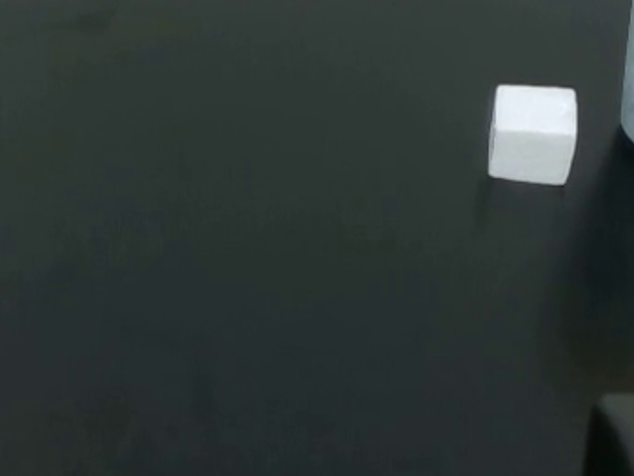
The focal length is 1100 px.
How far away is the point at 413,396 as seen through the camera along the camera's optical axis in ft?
1.292

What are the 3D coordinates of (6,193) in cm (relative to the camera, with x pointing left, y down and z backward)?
(13.5, -1.9, -47.3)

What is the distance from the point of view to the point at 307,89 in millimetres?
542

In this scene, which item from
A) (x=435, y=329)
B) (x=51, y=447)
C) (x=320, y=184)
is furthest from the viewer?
(x=320, y=184)

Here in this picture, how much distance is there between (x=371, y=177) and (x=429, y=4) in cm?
16.2

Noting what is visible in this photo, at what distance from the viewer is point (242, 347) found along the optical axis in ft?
1.342

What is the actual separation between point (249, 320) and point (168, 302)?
3.3 cm

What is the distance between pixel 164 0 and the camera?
607 mm

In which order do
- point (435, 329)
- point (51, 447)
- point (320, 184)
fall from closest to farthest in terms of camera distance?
point (51, 447) < point (435, 329) < point (320, 184)

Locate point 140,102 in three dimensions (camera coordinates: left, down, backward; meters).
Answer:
(0.086, -0.066, -0.531)

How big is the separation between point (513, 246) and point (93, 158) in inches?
7.43

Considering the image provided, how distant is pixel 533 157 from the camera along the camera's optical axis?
1.583ft

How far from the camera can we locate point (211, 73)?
0.552 m

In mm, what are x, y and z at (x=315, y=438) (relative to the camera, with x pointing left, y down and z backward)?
(1, 68, -379)

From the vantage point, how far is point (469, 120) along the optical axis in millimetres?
525

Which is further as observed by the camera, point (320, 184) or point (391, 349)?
point (320, 184)

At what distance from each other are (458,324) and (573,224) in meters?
0.081

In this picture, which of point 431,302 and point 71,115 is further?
point 71,115

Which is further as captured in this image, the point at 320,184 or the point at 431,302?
the point at 320,184

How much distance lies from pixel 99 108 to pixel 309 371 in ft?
0.643

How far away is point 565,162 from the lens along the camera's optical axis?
482 mm

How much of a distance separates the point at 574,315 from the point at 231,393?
0.135 m

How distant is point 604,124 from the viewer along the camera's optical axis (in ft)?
1.718
